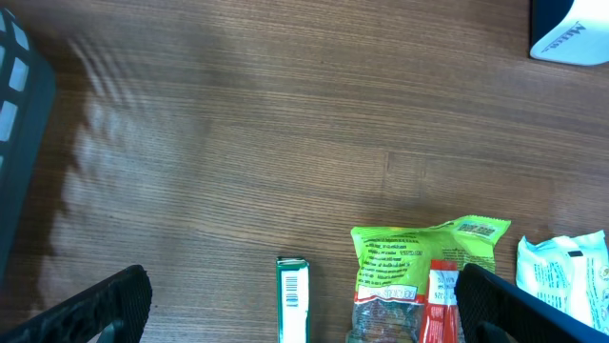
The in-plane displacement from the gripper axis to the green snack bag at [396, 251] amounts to 7.1 cm right and 8.8 cm down.
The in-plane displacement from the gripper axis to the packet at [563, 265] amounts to 21.8 cm right and 11.1 cm down.
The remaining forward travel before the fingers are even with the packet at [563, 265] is 12.6 cm.
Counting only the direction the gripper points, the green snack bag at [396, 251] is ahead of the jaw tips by 11.8 cm.
